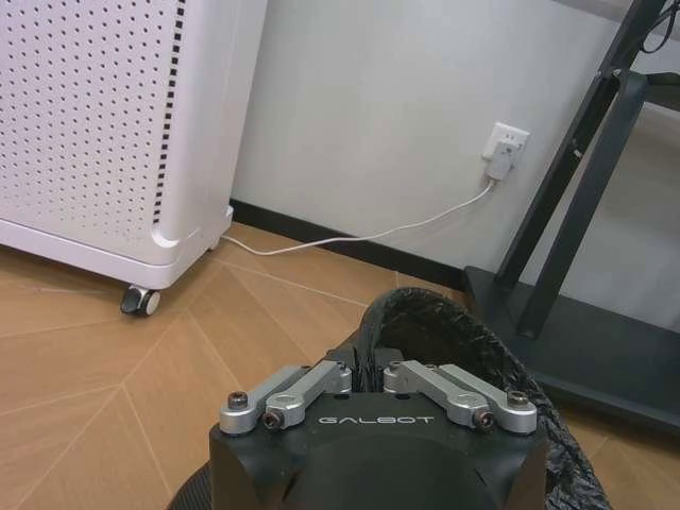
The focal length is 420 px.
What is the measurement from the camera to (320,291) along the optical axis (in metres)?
0.928

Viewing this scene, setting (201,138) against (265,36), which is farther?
(265,36)

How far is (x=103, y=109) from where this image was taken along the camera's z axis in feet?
1.791

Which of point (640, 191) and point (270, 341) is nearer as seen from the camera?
point (270, 341)

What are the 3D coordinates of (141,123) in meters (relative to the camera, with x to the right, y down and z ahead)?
(-0.265, -0.183, 0.549)

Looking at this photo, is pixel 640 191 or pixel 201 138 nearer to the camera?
pixel 201 138

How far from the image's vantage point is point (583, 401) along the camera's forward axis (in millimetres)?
710

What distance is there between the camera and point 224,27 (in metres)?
0.573

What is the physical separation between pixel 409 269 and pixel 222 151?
23.51 inches

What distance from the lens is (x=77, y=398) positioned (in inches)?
20.08

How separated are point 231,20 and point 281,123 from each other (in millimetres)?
431

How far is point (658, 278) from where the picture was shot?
108.9 centimetres

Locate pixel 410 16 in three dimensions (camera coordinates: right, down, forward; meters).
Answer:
(0.147, -0.532, 0.899)

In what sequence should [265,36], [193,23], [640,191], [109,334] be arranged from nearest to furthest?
[193,23], [109,334], [265,36], [640,191]

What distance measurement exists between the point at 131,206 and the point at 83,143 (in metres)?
0.101

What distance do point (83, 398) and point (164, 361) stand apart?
0.115 metres

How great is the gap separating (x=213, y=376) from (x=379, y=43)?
0.776 metres

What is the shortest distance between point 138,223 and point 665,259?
121.6 centimetres

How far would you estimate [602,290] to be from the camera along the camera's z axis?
1117 millimetres

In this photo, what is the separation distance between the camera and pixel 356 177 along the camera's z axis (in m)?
1.054

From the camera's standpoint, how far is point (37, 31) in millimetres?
515

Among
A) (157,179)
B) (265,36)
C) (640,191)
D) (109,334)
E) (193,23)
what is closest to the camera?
(193,23)

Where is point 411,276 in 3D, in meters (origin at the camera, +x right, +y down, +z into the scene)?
(0.187, 0.040, 1.136)
